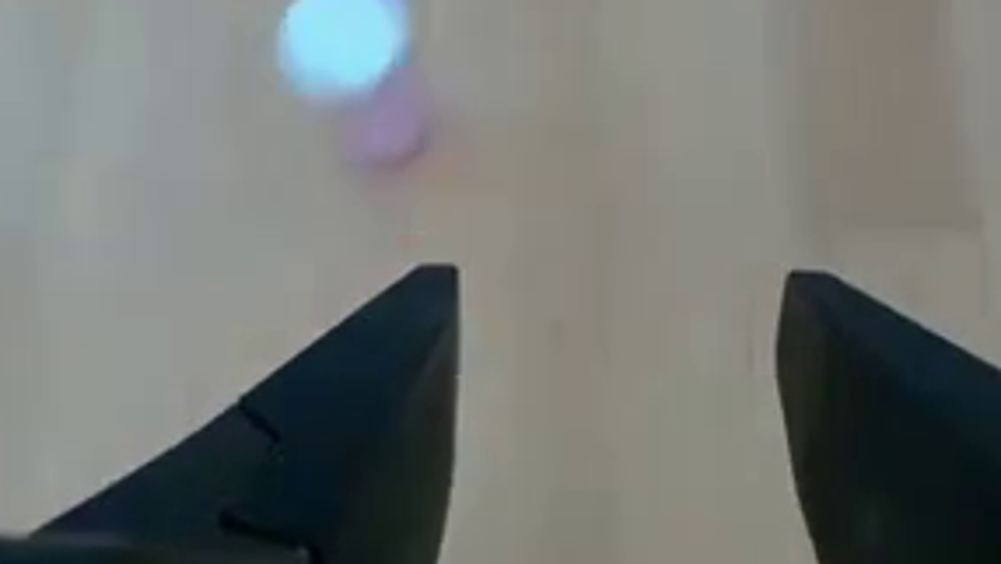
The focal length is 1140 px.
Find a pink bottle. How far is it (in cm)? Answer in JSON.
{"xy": [348, 22], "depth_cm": 24.4}
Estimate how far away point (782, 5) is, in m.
0.31
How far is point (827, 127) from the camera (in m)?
0.30
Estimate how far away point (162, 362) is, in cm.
28.2
